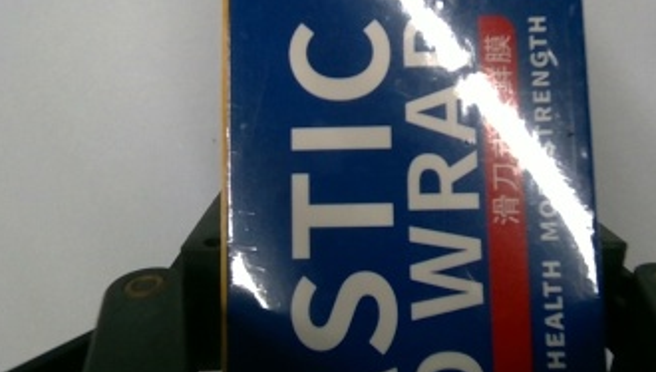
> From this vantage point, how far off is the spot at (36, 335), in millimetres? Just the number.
122
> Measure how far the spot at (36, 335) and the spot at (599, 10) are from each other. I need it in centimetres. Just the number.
17.7
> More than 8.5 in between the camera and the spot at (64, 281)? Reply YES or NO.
NO
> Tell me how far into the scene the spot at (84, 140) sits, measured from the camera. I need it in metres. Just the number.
0.123
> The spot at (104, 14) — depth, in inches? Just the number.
4.9
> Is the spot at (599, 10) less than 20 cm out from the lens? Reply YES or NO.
YES
